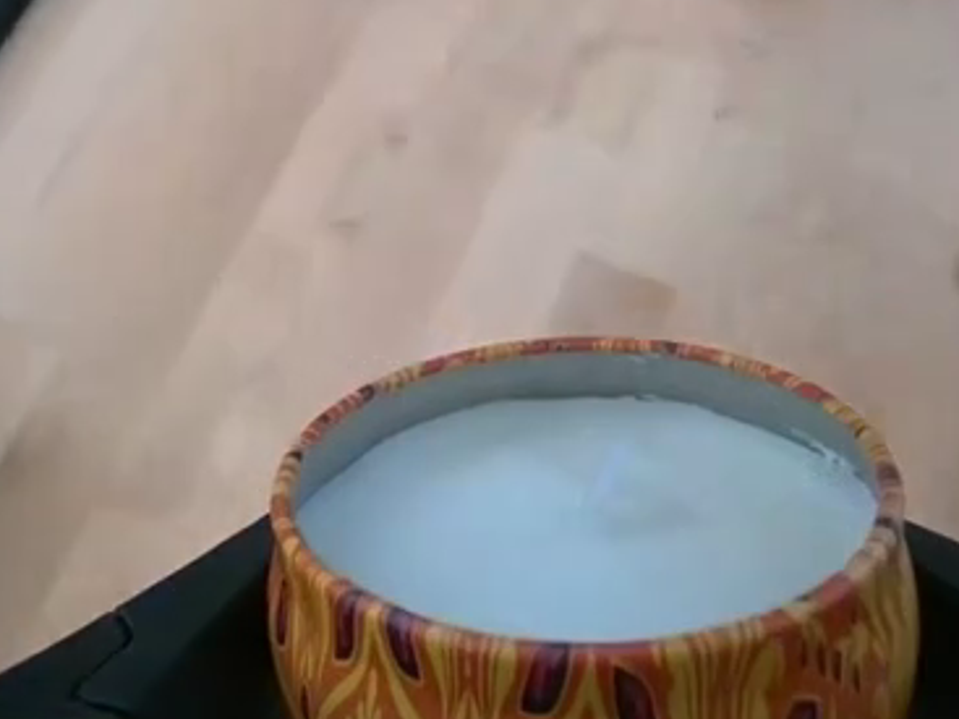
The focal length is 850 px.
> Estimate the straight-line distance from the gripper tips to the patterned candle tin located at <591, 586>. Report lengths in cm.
Approx. 3.4cm.
